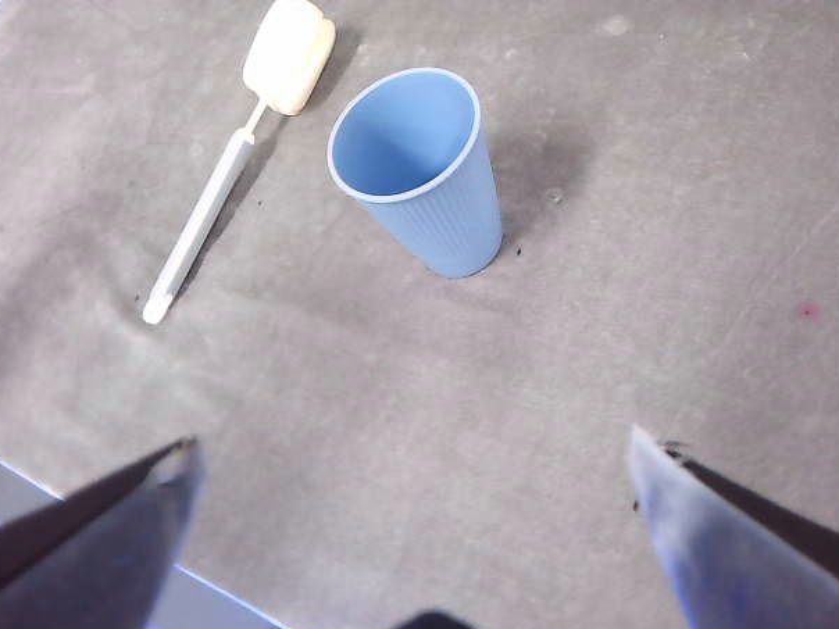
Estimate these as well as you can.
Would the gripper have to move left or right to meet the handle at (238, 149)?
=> left
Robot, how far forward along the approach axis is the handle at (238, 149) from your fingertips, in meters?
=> 0.397 meters
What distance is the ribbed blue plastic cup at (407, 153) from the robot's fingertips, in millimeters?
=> 275 millimeters
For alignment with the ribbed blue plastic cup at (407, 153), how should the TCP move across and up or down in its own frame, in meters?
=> 0.009 meters to the left / 0.036 meters up
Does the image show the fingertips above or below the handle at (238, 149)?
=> below
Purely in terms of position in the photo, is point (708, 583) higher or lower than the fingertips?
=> lower
